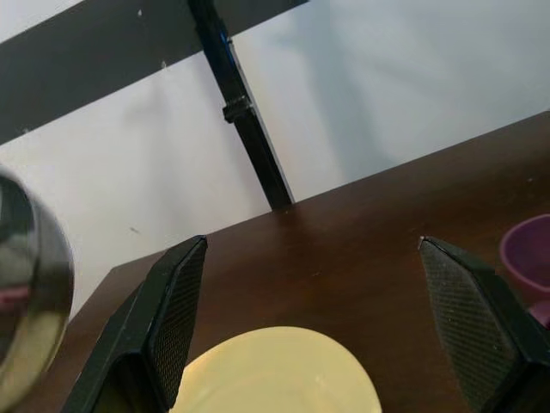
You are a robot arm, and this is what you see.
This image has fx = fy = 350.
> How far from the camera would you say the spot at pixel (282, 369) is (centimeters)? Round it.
It's 29 cm away.
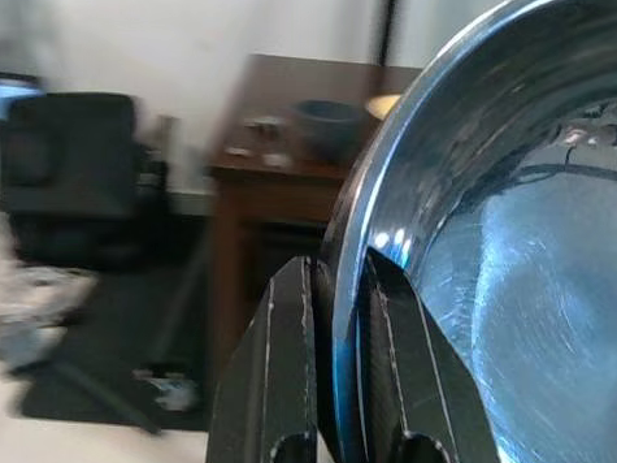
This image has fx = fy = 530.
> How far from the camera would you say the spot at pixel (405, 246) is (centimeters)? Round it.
It's 12 cm away.
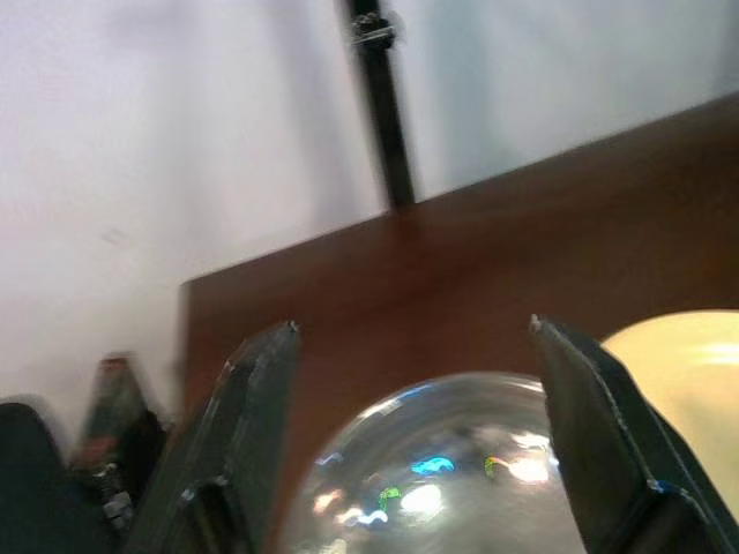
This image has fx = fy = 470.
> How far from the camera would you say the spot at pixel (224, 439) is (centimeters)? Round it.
It's 7 cm away.
